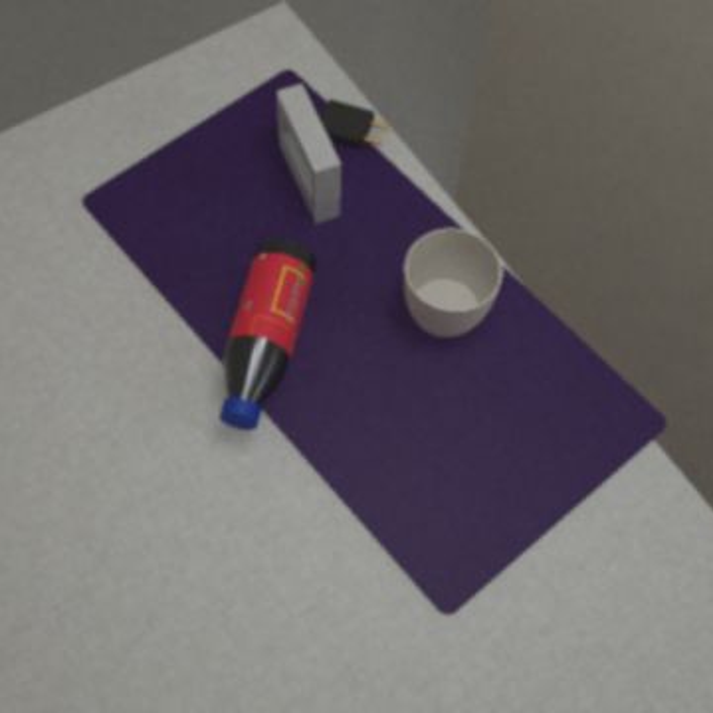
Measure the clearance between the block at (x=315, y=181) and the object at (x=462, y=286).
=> 3.5in
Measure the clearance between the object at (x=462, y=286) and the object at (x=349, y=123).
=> 5.4in
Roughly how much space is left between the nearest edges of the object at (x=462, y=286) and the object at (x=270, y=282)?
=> 3.0in
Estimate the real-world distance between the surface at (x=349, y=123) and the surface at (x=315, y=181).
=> 4.3in
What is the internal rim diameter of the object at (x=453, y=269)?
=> 2.9in
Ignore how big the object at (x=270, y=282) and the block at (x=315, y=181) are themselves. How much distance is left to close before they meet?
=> 2.1in
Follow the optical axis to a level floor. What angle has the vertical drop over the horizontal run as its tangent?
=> 63°
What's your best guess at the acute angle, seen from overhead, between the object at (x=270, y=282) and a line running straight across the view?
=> 78°
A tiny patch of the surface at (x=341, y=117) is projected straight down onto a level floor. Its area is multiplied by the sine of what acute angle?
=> 90°
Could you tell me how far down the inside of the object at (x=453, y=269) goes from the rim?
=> 2.3in
